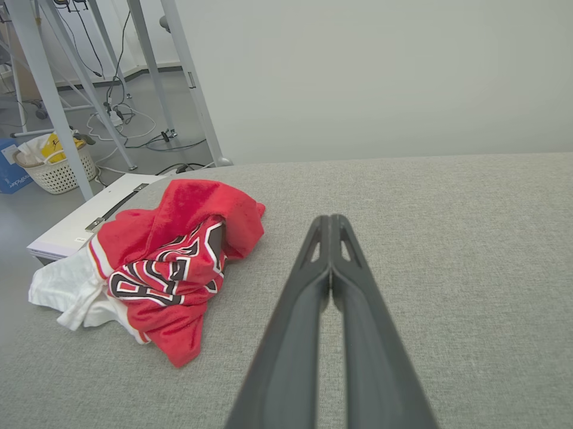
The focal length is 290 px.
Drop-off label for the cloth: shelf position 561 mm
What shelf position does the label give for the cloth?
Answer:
561 mm
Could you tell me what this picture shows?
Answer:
A gripper points out over a grey surface where a crumpled piece of fabric lies to the left, with a pale panel behind it and cables and a basket on the floor in the background.
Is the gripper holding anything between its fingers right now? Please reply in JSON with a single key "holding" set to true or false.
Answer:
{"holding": false}
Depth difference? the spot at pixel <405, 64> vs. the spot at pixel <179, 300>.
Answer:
296 mm.
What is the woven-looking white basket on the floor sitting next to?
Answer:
It is sitting next to a blue container at the left edge of the picture.
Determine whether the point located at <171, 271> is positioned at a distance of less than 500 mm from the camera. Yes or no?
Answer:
Yes.
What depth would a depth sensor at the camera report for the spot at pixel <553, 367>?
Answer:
Roughly 179 mm.
